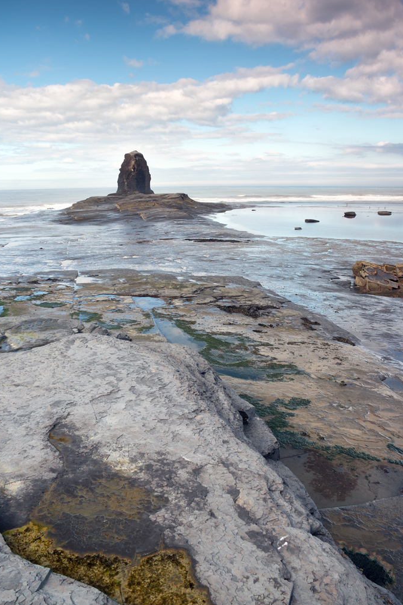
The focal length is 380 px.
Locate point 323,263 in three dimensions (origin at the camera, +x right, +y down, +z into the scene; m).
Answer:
(4.34, -1.41, 13.50)

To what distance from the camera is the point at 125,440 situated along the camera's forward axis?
2209mm

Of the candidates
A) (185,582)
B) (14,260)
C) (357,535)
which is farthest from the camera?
(14,260)

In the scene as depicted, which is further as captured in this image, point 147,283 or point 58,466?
point 147,283

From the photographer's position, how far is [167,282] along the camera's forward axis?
9.59 metres

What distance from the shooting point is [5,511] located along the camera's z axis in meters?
1.78

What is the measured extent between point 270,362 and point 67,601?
4.07 metres

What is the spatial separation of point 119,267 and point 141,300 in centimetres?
408

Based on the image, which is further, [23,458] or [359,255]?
[359,255]

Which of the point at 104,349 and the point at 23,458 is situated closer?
the point at 23,458

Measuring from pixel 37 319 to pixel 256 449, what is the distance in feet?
11.9

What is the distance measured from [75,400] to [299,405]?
2.51m

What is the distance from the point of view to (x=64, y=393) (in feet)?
8.76

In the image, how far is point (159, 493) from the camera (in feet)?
6.14

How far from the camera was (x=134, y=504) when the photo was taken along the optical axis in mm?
1813

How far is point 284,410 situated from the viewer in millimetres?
4021

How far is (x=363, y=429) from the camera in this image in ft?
12.2

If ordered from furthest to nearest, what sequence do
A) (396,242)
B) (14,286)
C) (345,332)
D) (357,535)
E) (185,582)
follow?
1. (396,242)
2. (14,286)
3. (345,332)
4. (357,535)
5. (185,582)

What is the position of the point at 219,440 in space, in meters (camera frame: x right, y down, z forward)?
(0.11, 0.83, 2.28)

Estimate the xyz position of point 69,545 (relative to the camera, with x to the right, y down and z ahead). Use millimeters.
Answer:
(-574, 1051, 1637)

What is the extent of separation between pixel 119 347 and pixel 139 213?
31800 mm

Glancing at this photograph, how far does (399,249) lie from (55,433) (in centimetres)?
1739

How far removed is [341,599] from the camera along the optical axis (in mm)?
1531
